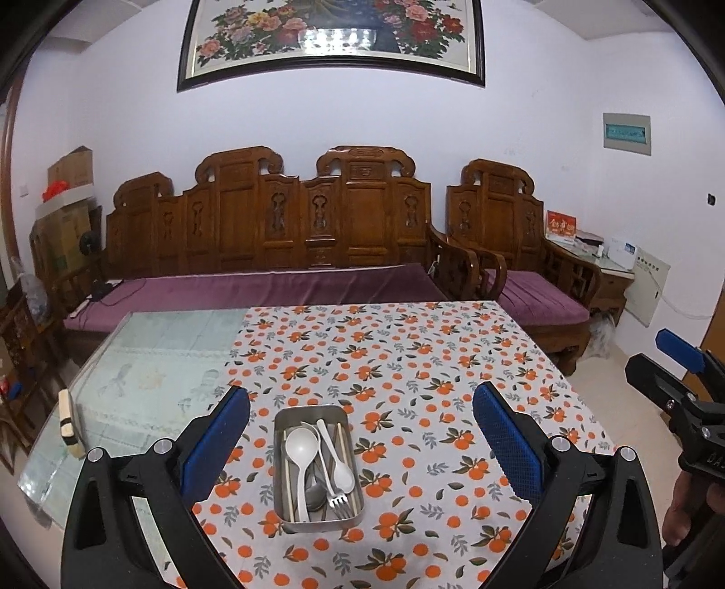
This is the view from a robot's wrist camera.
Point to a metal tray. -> (290, 514)
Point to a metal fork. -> (339, 501)
